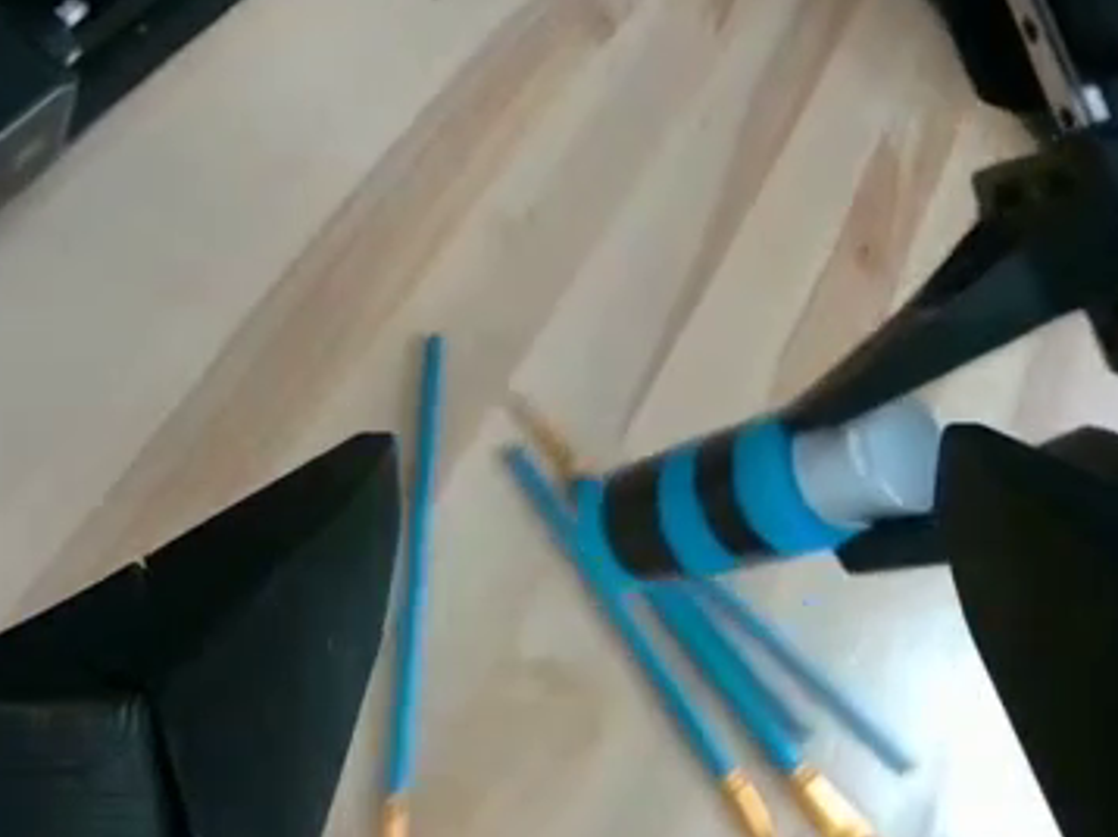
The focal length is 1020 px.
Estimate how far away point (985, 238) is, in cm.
21.5
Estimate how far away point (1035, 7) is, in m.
0.197
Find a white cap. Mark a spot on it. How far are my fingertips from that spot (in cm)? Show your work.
Where the fingertips would meet: at (697, 483), depth: about 10.9 cm
White cap: at (863, 460), depth: about 20.4 cm
Ahead = object depth - fingertip depth = 20.4 - 10.9 = 9.5 cm
Right of the fingertips: about 4.3 cm
Down from the fingertips: about 1.2 cm
Total distance = sqrt(ahead^2 + right^2 + down^2) = sqrt(9.5^2 + 4.3^2 + 1.2^2) = 10.5 cm
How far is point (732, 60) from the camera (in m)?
0.441
